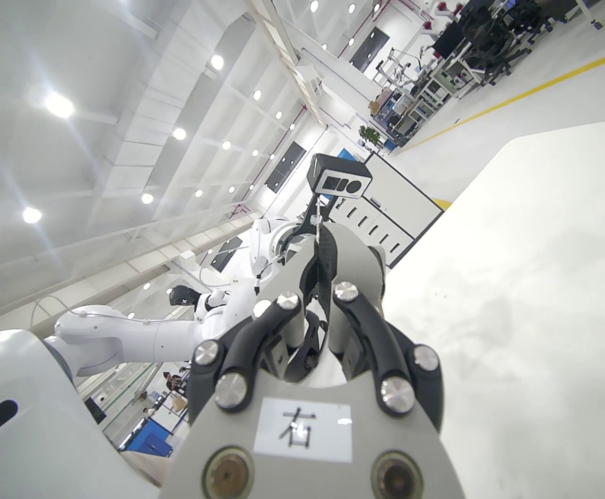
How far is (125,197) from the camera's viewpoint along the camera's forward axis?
150.55 inches

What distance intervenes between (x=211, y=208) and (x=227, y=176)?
96.5 cm

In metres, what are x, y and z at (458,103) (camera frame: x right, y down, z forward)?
(3.031, -2.650, 4.344)

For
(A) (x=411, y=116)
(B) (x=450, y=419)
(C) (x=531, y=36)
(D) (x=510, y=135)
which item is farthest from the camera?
(A) (x=411, y=116)

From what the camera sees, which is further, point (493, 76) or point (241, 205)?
point (241, 205)

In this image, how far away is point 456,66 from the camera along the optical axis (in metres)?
3.843

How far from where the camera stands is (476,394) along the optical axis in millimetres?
221

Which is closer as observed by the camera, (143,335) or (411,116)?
(143,335)

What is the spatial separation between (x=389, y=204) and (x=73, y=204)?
14.798 ft

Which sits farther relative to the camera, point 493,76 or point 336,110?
point 336,110

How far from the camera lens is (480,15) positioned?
2.914m

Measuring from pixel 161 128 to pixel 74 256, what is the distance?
2.698 meters

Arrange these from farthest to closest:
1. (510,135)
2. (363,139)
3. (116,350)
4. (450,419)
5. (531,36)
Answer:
1. (363,139)
2. (531,36)
3. (510,135)
4. (116,350)
5. (450,419)

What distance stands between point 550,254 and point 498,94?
393.8cm

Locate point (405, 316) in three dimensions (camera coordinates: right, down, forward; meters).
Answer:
(0.188, 0.151, 0.420)

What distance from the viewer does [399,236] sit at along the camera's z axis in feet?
7.255

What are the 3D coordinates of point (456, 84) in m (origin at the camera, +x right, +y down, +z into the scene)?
(2.999, -3.035, 4.307)

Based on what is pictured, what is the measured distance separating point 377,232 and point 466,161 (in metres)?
1.325

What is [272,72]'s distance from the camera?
4930 mm

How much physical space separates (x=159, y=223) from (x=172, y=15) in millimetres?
3667

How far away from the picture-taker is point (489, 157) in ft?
6.688

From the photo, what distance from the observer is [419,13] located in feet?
17.884

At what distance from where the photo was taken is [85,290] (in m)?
3.664
